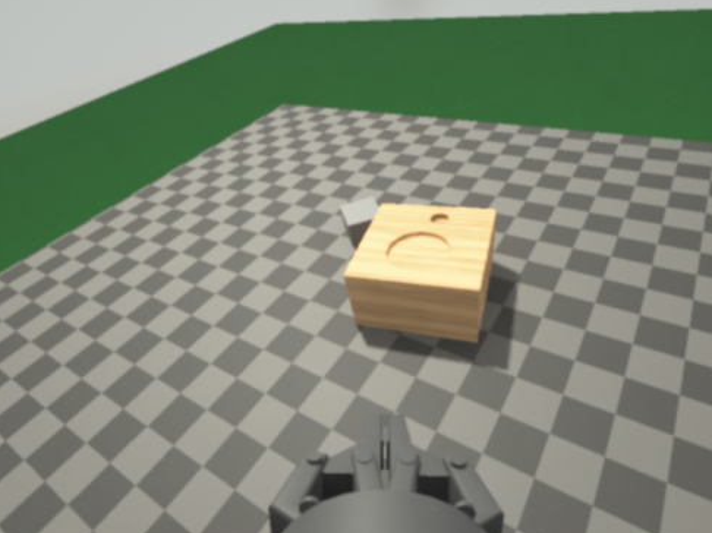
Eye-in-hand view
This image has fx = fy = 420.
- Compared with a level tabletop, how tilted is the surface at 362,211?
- Around 0 degrees
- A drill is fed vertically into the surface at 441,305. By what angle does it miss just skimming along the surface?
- Around 0 degrees
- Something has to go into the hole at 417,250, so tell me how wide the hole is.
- Around 0.042m
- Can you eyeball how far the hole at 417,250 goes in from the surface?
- Around 0.003m
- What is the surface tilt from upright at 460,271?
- Around 90 degrees
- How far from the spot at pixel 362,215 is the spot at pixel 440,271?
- Around 0.125m
